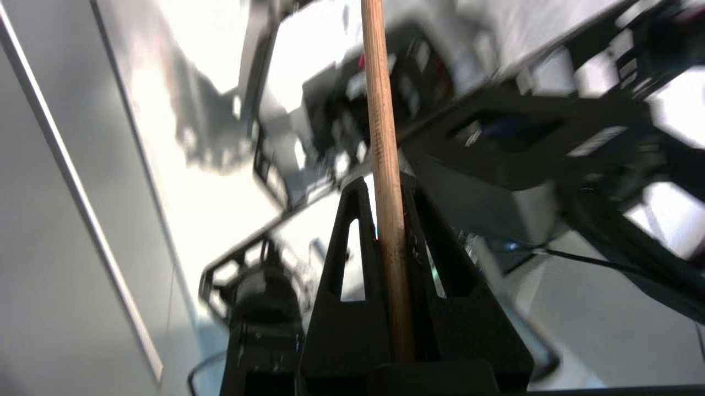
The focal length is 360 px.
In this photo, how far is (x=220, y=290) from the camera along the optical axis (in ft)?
1.518

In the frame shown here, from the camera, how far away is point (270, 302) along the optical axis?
406 millimetres

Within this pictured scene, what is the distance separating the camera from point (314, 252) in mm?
489

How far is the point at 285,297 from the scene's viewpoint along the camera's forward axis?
42.3 centimetres

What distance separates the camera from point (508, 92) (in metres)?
0.445

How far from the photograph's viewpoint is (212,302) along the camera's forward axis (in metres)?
0.470

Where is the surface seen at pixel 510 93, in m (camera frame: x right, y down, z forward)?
(0.200, -0.139, 0.440)

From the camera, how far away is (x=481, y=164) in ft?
1.095

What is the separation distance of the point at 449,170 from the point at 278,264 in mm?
256

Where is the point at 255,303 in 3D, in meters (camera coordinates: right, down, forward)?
(-0.107, 0.113, 0.404)

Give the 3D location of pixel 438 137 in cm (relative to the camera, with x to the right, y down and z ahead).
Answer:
(10.9, -8.3, 43.9)

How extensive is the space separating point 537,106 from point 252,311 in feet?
1.251

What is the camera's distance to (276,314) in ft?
1.300

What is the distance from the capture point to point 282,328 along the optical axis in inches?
14.85

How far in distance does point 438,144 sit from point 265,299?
10.64 inches
